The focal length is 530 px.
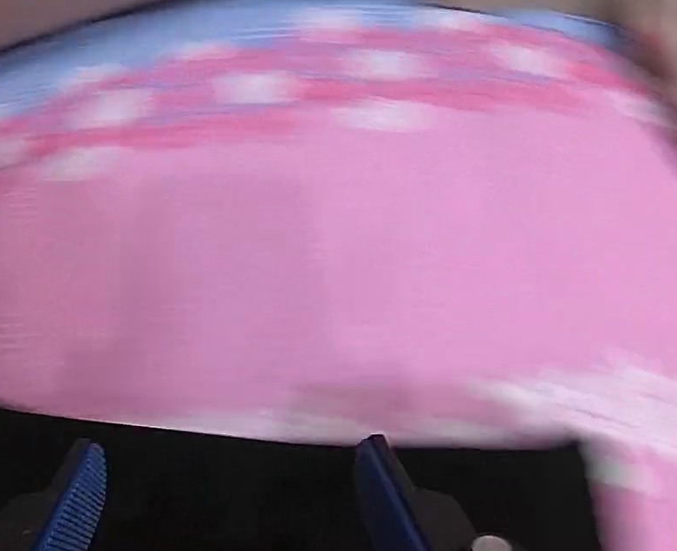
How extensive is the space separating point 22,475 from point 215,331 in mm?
99

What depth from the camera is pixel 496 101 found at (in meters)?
0.306

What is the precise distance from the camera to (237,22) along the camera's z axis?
362 millimetres

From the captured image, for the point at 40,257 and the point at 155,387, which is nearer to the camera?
the point at 155,387

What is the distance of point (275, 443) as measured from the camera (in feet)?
0.597

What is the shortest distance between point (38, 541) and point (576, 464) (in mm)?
177

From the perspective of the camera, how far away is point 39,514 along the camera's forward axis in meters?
0.075

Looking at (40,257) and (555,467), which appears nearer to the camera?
(555,467)

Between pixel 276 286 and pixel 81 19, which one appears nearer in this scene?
pixel 276 286

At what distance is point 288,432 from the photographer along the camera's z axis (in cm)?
19.1

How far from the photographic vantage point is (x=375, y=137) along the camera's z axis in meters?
0.290

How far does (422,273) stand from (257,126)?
0.438 feet

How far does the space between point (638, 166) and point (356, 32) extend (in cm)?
20.6

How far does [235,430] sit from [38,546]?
0.407ft

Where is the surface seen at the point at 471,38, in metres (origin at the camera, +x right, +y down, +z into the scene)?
(0.099, -0.164, 0.343)

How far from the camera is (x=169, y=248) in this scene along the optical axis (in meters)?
0.246

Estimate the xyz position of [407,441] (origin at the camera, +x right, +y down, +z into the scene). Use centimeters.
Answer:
(2.7, 6.0, 18.9)

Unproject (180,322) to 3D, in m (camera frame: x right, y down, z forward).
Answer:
(-0.067, 0.020, 0.220)

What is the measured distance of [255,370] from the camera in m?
0.207

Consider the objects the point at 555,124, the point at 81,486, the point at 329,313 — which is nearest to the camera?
the point at 81,486

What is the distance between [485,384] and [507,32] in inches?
10.57

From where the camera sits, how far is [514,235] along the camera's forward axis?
0.249 meters

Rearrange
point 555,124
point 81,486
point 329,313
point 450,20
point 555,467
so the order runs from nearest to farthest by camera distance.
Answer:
point 81,486, point 555,467, point 329,313, point 555,124, point 450,20
